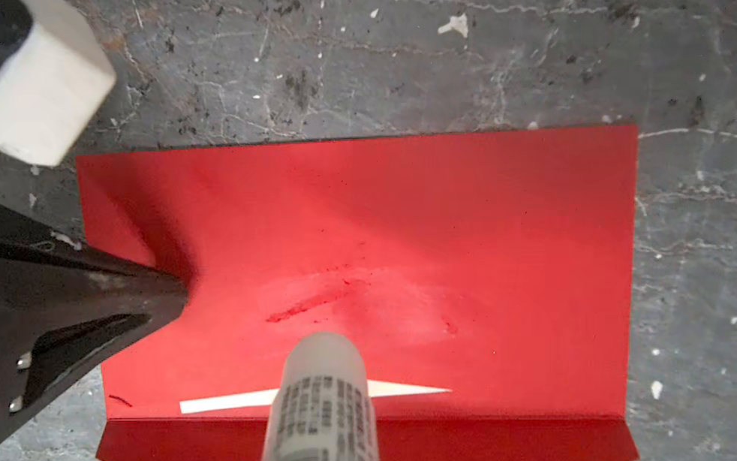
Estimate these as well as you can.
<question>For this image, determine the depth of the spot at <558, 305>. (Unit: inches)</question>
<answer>8.3 inches</answer>
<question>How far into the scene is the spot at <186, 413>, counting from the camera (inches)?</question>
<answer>8.6 inches</answer>
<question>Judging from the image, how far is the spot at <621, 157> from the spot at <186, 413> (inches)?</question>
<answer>8.0 inches</answer>
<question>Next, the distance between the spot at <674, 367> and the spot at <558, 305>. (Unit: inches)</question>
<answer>2.0 inches</answer>
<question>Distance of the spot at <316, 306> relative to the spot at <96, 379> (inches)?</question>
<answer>4.1 inches</answer>
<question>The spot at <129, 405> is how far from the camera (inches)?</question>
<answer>8.6 inches</answer>
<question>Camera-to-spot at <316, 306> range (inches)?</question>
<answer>8.2 inches</answer>
